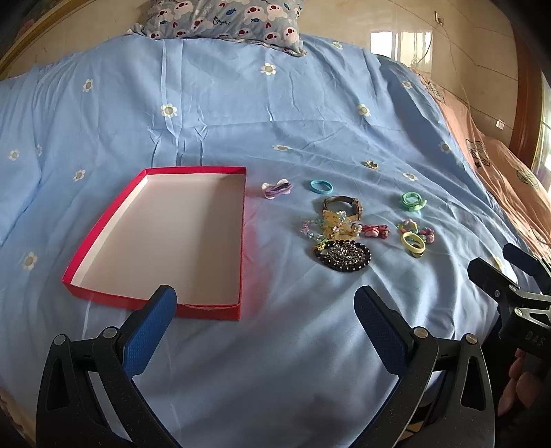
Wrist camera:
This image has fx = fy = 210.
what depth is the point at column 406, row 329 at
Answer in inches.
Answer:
It's about 2.5 inches away.
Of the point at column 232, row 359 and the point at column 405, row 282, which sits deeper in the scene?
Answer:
the point at column 405, row 282
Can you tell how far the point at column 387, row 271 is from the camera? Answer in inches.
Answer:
Around 8.3 inches.
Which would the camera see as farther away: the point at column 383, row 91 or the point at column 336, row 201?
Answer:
That's the point at column 383, row 91.
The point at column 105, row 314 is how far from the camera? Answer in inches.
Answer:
Around 6.5 inches.
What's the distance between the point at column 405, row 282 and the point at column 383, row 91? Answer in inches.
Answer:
That's roughly 28.3 inches.
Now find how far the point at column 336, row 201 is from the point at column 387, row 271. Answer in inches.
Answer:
Around 6.2 inches, point to point.
